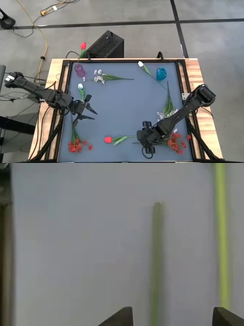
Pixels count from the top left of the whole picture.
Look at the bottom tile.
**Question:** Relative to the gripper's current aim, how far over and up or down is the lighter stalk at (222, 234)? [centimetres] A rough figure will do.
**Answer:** Right: 3 cm, up: 3 cm

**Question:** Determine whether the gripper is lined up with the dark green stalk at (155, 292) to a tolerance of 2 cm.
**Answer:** Yes

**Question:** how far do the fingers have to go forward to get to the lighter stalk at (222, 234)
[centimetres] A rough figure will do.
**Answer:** About 4 cm

